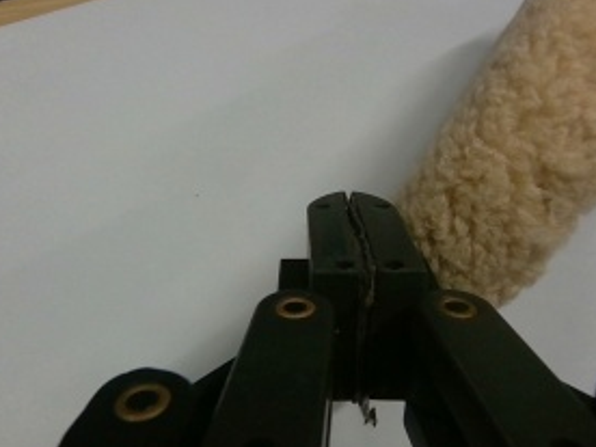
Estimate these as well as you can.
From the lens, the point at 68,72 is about 28.9 centimetres away.
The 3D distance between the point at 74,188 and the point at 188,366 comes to 11.1 centimetres.
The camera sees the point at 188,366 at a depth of 16.7 centimetres.
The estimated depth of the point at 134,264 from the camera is 19.6 centimetres.
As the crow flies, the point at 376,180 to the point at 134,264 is 12.0 centimetres.
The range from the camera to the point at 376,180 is 23.3 centimetres.
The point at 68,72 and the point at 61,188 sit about 10.5 centimetres from each other.
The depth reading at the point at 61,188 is 22.3 centimetres.
